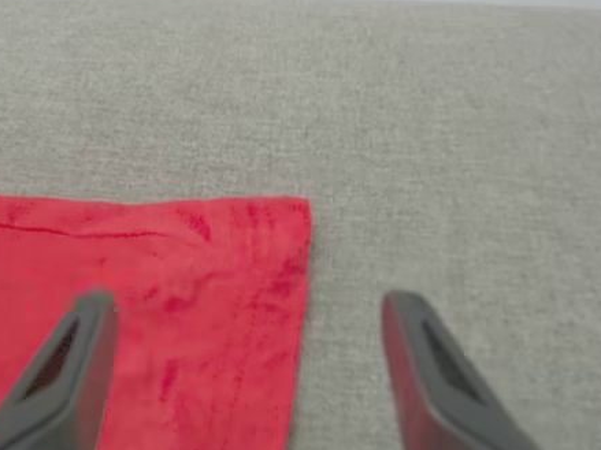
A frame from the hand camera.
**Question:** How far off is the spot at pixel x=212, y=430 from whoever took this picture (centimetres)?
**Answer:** 15.1

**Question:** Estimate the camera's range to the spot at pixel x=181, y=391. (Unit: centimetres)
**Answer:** 15.7

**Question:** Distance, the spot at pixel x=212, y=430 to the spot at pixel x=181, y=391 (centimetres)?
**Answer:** 1.3

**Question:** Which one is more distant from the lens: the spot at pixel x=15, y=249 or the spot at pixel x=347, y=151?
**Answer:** spot at pixel x=347, y=151

